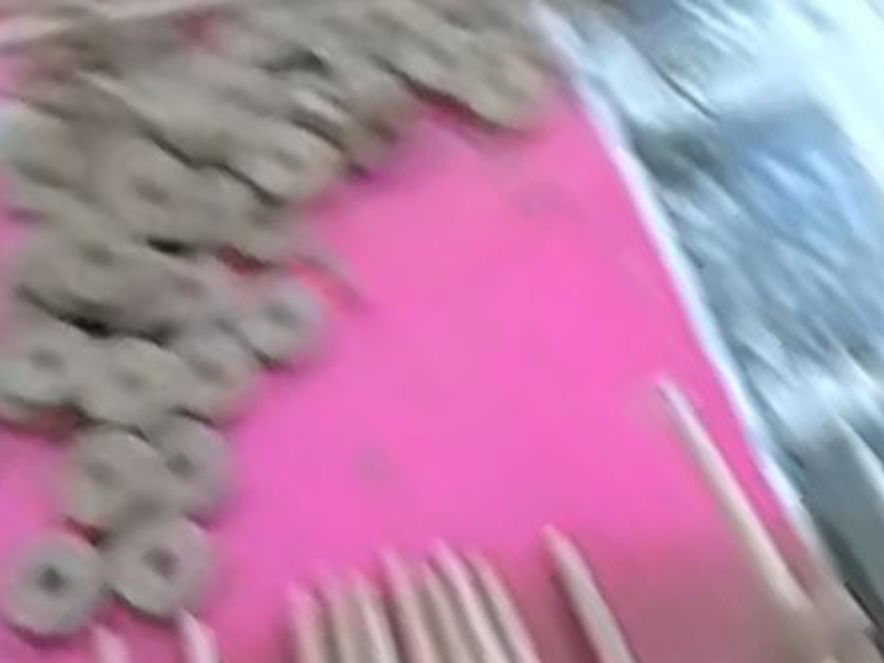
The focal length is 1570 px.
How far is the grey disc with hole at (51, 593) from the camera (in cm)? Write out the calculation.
Edge pixels: (0, 591), (106, 591)
Actual size ≈ 3.8 cm
Apparent size = 106 - 0 = 106 px
Distance from the camera = focal length × actual size / apparent size = 1570 × 3.8 / 106 = 56.3 cm
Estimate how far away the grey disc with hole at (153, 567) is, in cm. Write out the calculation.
Edge pixels: (105, 567), (214, 567)
Actual size ≈ 3.8 cm
Apparent size = 214 - 105 = 109 px
Distance from the camera = focal length × actual size / apparent size = 1570 × 3.8 / 109 = 54.7 cm
